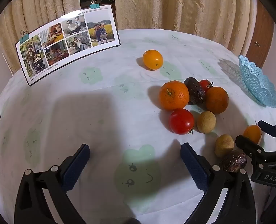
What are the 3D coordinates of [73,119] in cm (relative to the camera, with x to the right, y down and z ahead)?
(-8.8, 1.0, 13.3)

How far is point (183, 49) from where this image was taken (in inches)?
11.06

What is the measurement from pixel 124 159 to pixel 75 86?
152mm

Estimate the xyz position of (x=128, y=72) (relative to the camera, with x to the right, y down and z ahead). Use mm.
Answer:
(-18, -73, 195)

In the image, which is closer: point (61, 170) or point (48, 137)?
point (61, 170)

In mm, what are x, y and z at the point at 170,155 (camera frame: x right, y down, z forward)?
(35, 45, 108)

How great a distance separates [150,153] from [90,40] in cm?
30.2

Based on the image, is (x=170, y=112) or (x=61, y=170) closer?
(x=61, y=170)

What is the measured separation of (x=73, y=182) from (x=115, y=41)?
33.4 cm

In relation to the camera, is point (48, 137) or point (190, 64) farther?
point (190, 64)

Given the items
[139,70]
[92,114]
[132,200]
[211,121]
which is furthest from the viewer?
[139,70]

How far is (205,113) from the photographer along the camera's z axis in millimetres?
119

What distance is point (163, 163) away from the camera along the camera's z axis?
0.337 ft

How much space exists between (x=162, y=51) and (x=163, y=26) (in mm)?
488

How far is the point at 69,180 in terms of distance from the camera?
0.059 meters

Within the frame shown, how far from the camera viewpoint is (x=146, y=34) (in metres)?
0.335

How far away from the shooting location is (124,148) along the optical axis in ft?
0.369

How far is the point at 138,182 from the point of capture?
91mm

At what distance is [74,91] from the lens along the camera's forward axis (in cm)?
16.7

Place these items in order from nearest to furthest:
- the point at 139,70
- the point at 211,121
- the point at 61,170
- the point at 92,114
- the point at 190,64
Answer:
the point at 61,170 < the point at 211,121 < the point at 92,114 < the point at 139,70 < the point at 190,64

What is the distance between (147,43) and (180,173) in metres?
0.335

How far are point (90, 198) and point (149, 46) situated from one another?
34.6 centimetres

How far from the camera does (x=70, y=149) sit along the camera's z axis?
0.353ft
